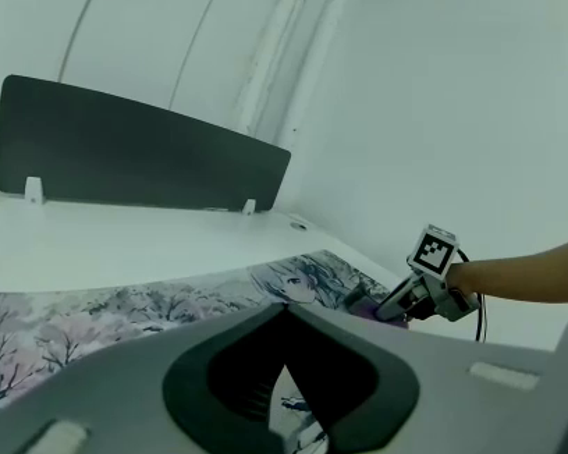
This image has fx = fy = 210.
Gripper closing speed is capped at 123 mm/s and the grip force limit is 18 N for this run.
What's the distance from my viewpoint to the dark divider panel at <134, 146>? ~38.9 cm.
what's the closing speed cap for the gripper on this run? The gripper closing speed is capped at 123 mm/s.
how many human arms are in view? Just one
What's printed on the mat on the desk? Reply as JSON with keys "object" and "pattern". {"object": "desk mat", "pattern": "anime-style character with pink blossom trees"}
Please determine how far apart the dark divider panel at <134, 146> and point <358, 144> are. ~77.4 cm.
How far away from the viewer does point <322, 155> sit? ~88.5 cm.
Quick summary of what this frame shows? A wrist-camera view of a white desk with an illustrated mat and a dark divider panel, with black gripper fingers in front and a person's arm reaching in from the right with a handheld device.
